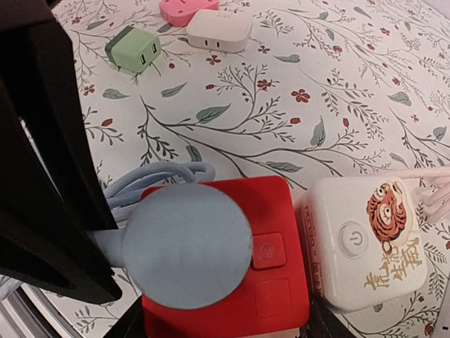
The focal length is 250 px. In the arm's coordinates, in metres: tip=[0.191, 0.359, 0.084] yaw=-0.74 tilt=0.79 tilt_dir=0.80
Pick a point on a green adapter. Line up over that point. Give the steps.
Green adapter: pixel (134, 48)
Spot straight below the gripper: (226, 307)
Error right in the picture ≈ -0.083 m
Error up in the picture ≈ 0.209 m
Picture right, in the arm's axes = (cos(yaw), sin(yaw)) = (cos(-0.74), sin(-0.74)) = (0.738, -0.674)
Picture up, in the arm's axes = (-sin(yaw), cos(yaw)) = (0.674, 0.738)
Move = error right × picture right + error up × picture up = -0.083 × (0.738, -0.674) + 0.209 × (0.674, 0.738) = (0.080, 0.210) m
Goal = tip + move = (0.191, 0.359) + (0.080, 0.210) = (0.271, 0.569) m
Distance to move = √(0.080² + 0.210²) = 0.225 m
Lined up already (within 0.02 m)? 0.225 ≥ 0.02, so no
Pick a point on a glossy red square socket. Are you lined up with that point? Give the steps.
Glossy red square socket: pixel (269, 302)
Spot straight below the gripper: (226, 307)
Error right in the picture ≈ 0.014 m
Error up in the picture ≈ 0.004 m
Picture right, in the arm's axes = (cos(yaw), sin(yaw)) = (cos(-0.74), sin(-0.74)) = (0.738, -0.674)
Picture up, in the arm's axes = (-sin(yaw), cos(yaw)) = (0.674, 0.738)
Move = error right × picture right + error up × picture up = 0.014 × (0.738, -0.674) + 0.004 × (0.674, 0.738) = (0.013, -0.006) m
Goal = tip + move = (0.191, 0.359) + (0.013, -0.006) = (0.204, 0.353) m
Distance to move = √(0.013² + (-0.006)²) = 0.014 m
Lined up (within 0.02 m)? 0.014 < 0.02, so yes
